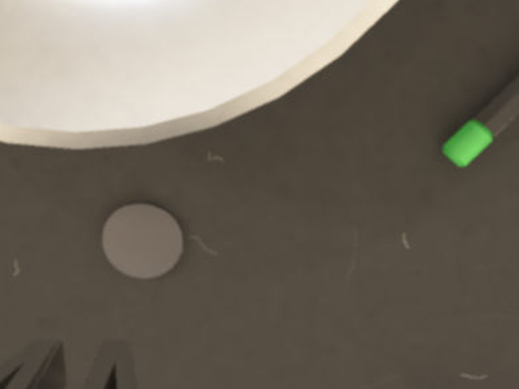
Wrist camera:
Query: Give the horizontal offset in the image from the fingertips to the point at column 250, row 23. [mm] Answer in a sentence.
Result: The arm's lateral step to align the jaws with the point at column 250, row 23 is 29 mm to the right.
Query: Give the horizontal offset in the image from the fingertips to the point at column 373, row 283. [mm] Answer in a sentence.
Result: The arm's lateral step to align the jaws with the point at column 373, row 283 is 64 mm to the right.
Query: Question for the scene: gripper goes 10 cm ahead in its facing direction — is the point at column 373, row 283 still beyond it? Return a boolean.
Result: False
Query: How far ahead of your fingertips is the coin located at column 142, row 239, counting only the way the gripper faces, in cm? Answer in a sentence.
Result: Along the tool axis, the coin located at column 142, row 239 sits beyond the tool tip by 5.6 cm.
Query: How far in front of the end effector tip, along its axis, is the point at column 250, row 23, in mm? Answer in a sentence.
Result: Only counting the approach direction, the point at column 250, row 23 is forward of the fingertip plane by 35 mm.
